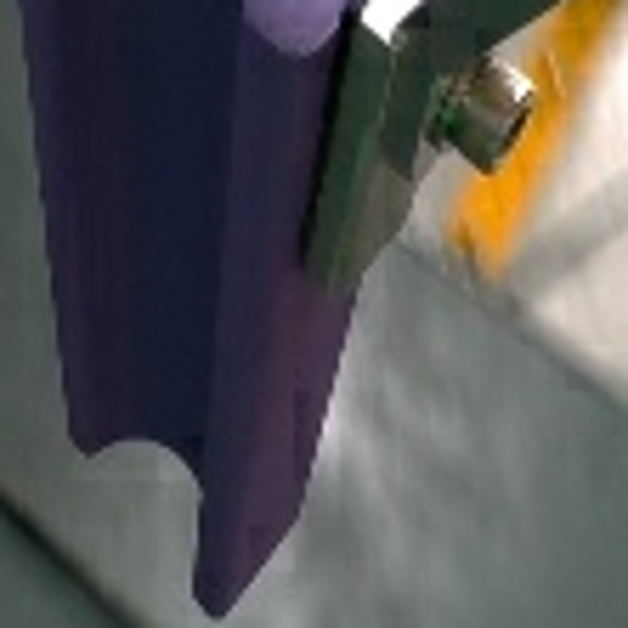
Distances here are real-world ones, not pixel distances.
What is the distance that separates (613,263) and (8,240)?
1.133ft

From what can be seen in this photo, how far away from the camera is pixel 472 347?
461 millimetres

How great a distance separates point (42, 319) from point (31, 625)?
0.113m

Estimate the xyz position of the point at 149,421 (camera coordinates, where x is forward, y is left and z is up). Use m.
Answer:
(0.234, 0.044, -0.021)

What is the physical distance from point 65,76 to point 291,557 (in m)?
0.286

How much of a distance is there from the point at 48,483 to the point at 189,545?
69mm

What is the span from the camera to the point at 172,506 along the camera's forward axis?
0.408 meters

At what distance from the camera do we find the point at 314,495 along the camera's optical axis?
0.422 m

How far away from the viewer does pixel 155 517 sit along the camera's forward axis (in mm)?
405

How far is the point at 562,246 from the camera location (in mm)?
556

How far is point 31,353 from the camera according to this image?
1.364ft

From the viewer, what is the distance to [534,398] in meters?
0.459

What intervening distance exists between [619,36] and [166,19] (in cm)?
43.2

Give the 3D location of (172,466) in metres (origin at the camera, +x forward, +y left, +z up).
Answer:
(0.413, 0.066, -0.054)

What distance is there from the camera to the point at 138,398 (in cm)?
22.7

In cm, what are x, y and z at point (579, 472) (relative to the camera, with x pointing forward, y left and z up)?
(45.2, -12.2, -5.6)

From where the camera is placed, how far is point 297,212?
0.133 m

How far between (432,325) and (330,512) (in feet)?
0.298

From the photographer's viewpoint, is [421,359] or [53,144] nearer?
[53,144]
